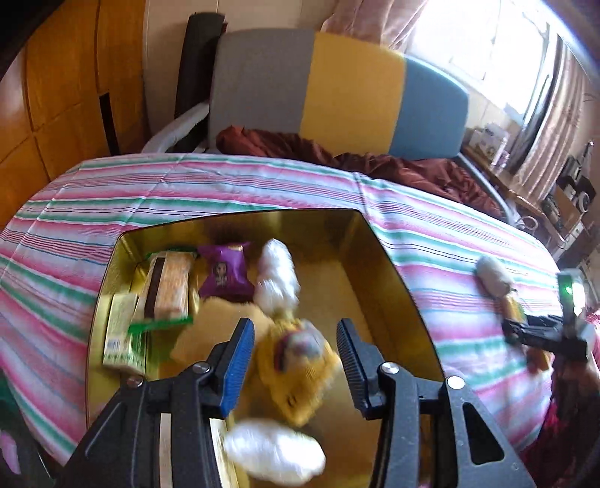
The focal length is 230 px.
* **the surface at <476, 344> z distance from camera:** 0.214 meters
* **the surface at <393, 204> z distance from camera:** 0.367 meters
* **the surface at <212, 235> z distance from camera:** 0.236 meters
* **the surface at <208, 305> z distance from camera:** 0.179 meters
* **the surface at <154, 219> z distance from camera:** 0.279 meters
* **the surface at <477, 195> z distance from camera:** 0.598 meters
